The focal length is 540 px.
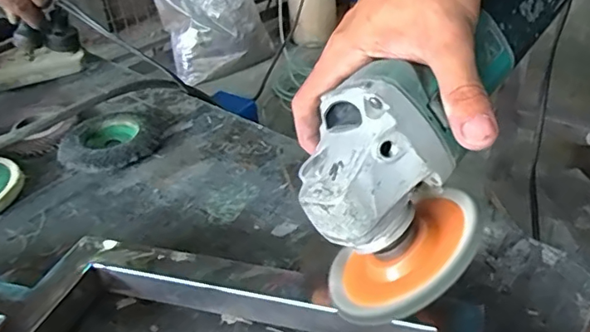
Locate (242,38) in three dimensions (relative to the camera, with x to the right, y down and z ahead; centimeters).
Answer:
(-22.2, -54.6, 231.4)

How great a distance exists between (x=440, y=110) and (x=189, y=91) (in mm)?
400

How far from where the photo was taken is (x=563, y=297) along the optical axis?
1.096 feet

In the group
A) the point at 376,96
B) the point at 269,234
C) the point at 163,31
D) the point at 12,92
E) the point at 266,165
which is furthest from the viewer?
the point at 163,31

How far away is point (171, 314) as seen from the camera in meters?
0.362

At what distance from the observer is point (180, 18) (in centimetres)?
227.0

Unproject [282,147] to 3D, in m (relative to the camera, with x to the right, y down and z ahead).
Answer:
(-0.011, -0.018, 0.505)

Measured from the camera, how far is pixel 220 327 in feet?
1.142

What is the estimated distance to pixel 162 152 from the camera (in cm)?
51.5

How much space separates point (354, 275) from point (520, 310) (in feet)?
0.359

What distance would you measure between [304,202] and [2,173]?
1.059ft

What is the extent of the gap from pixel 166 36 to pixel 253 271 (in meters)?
2.208

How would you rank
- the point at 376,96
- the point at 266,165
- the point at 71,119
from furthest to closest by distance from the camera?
1. the point at 71,119
2. the point at 266,165
3. the point at 376,96

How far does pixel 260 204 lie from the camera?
44.3 cm

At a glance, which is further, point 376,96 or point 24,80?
point 24,80

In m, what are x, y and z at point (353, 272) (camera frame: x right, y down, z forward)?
(0.035, 0.064, 0.323)

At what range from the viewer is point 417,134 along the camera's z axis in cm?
27.0

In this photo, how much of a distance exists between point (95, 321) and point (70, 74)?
1.299ft

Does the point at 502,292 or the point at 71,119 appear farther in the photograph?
the point at 71,119

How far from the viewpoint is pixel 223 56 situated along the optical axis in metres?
2.285

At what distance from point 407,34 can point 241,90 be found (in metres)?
2.086

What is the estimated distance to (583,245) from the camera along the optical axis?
113.9cm

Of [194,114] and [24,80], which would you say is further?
[24,80]
